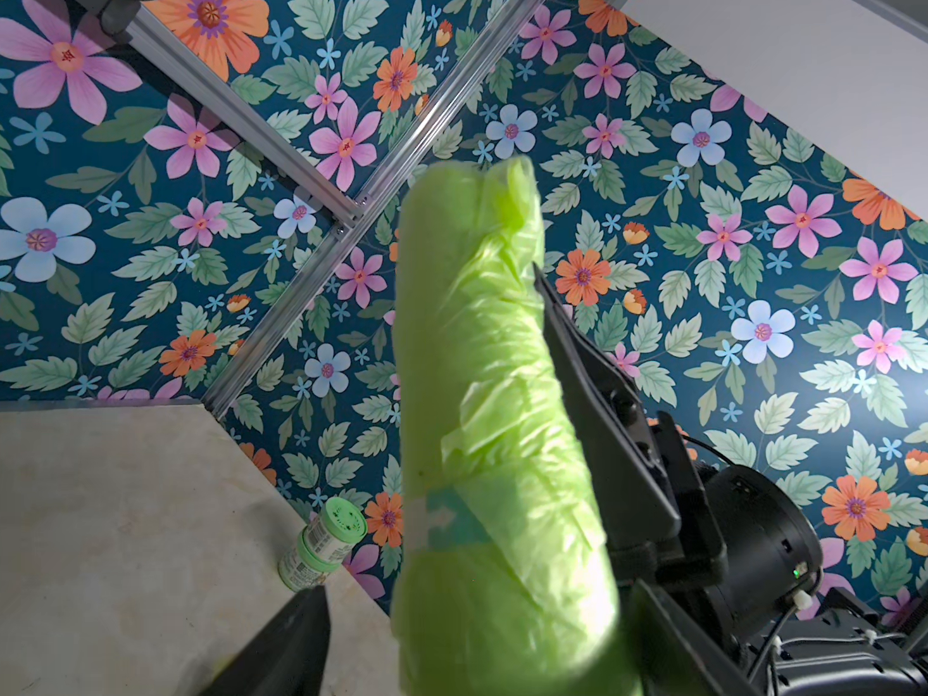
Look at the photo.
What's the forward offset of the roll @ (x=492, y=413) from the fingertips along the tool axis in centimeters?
1.6
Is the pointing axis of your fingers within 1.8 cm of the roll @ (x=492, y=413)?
no
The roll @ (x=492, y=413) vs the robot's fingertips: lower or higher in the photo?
higher
